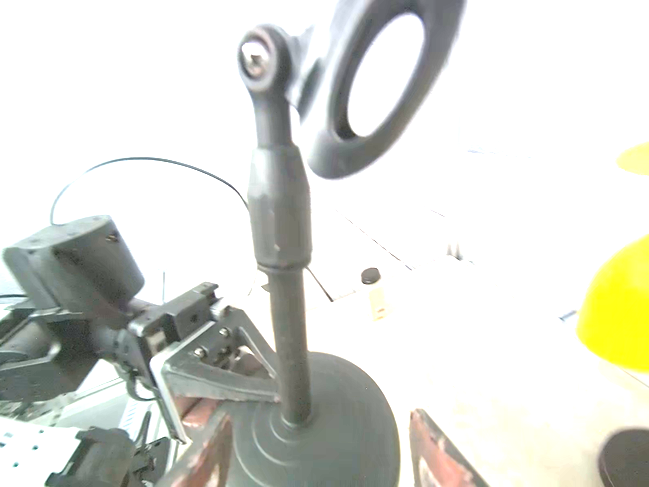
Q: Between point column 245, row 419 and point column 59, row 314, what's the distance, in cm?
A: 16.1 centimetres
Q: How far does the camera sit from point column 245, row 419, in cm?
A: 15.0 centimetres
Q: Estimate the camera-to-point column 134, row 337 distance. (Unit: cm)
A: 16.5 centimetres
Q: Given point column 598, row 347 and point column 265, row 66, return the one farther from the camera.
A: Point column 598, row 347
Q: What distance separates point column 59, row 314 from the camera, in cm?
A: 19.4 centimetres
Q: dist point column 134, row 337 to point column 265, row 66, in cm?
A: 16.7 centimetres
